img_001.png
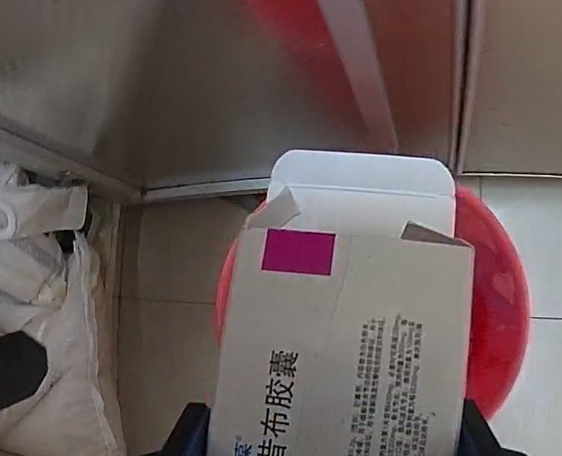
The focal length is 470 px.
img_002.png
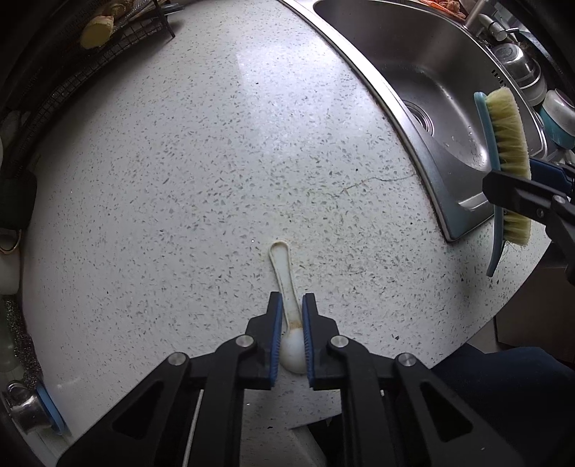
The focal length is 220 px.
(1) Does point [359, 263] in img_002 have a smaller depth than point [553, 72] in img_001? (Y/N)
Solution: Y
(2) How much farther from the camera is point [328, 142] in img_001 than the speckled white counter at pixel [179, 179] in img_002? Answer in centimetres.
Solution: 27.0 centimetres
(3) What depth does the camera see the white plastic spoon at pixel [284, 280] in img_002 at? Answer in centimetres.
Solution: around 12.3 centimetres
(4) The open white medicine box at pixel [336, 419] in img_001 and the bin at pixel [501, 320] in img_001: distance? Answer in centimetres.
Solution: around 23.8 centimetres
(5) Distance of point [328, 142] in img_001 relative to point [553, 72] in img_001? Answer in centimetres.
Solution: around 20.1 centimetres
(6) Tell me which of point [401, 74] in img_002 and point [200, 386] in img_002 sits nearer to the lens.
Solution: point [200, 386] in img_002
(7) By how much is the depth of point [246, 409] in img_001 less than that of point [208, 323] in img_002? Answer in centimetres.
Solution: 2.3 centimetres
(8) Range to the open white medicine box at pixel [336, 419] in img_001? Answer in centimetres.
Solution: around 9.3 centimetres
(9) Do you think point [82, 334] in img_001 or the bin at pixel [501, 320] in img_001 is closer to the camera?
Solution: the bin at pixel [501, 320] in img_001
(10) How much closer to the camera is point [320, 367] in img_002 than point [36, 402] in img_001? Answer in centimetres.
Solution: 38.6 centimetres
